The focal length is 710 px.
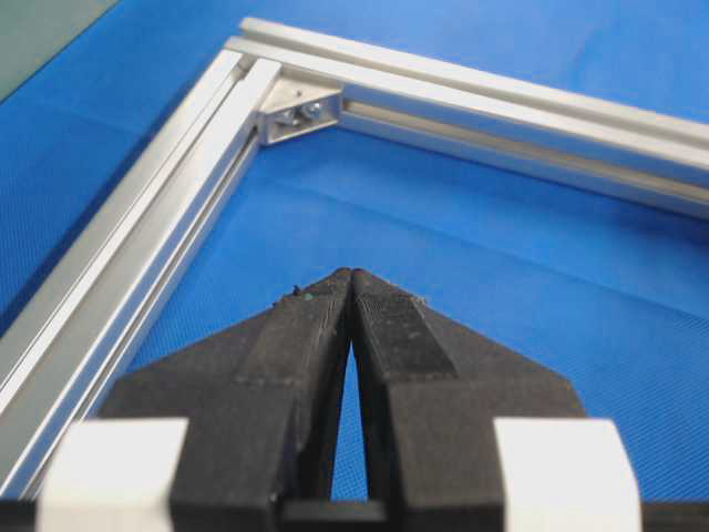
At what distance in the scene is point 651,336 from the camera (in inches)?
10.56

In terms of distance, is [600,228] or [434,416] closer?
[434,416]

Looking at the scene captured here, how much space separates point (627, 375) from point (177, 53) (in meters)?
0.267

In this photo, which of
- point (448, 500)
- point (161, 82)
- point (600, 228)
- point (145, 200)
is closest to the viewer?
point (448, 500)

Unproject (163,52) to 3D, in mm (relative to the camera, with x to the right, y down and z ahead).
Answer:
(-93, -109, 369)

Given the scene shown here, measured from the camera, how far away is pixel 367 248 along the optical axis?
28.8cm

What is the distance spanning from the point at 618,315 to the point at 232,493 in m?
0.243

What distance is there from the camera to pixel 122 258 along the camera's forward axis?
255mm

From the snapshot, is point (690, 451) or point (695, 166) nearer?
point (690, 451)

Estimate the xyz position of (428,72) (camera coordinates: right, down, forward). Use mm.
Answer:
(40, -87, 324)

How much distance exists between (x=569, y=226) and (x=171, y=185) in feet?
0.552

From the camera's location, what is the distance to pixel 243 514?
0.199 feet

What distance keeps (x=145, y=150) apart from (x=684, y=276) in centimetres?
22.8

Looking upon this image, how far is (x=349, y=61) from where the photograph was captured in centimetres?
33.7

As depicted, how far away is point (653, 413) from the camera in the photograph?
0.809 ft

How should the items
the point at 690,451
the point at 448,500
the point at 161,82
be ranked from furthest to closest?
the point at 161,82 > the point at 690,451 > the point at 448,500

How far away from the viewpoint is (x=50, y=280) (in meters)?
0.244

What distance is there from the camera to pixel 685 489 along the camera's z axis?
229 millimetres

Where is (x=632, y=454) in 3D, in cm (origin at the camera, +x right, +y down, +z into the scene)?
(9.8, 6.5, 23.6)

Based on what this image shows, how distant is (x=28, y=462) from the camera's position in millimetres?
206

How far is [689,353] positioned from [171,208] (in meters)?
0.204

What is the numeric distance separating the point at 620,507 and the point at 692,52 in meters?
0.409

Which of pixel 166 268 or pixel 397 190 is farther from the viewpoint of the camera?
pixel 397 190
